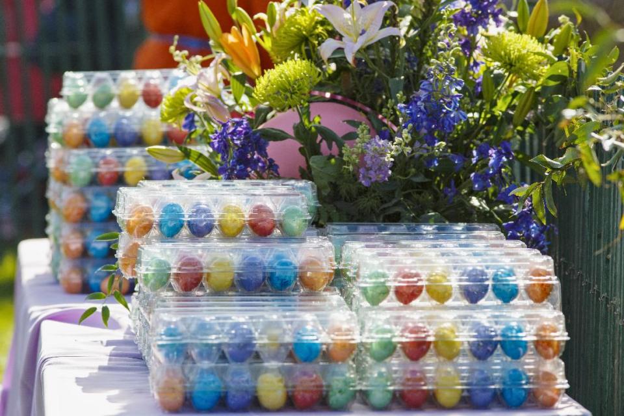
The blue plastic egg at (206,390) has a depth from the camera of 73.8 in.
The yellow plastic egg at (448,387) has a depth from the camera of 75.0 in.
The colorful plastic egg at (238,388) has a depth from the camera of 74.0 in.
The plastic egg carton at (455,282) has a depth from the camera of 77.3 in.
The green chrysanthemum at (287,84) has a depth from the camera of 91.7 in.
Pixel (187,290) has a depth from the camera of 80.1 in.
